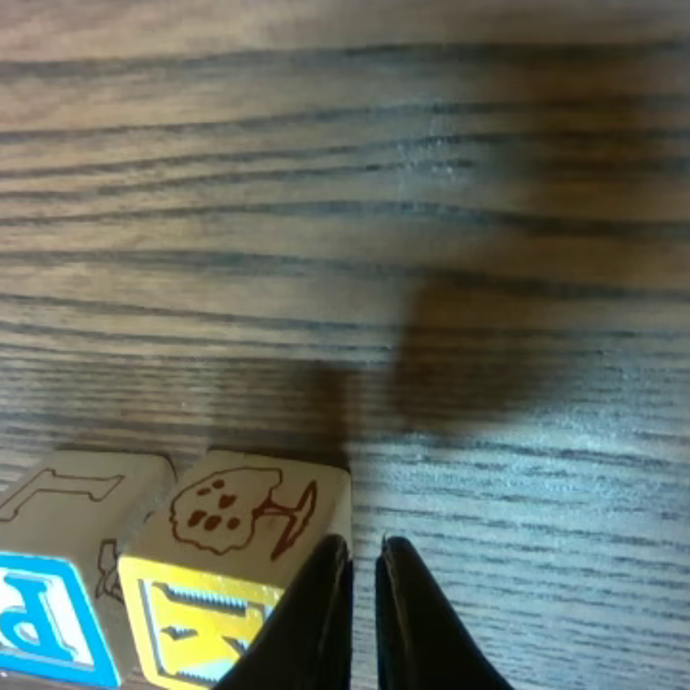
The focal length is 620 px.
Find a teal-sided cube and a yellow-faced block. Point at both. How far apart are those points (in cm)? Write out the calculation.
Teal-sided cube: at (31, 554), depth ≈ 10.1 cm
Yellow-faced block: at (219, 552), depth ≈ 9.5 cm
Difference across the image ≈ 3.2 cm
Depth difference = 10.1 − 9.5 = 0.6 cm
Total distance = √(difference across the image² + depth difference²) = √(3.2² + 0.6²) = 3.3 cm
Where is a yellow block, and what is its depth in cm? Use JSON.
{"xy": [198, 612], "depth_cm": 9.5}
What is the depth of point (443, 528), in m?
0.115
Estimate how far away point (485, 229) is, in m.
0.091
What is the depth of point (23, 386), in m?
0.128
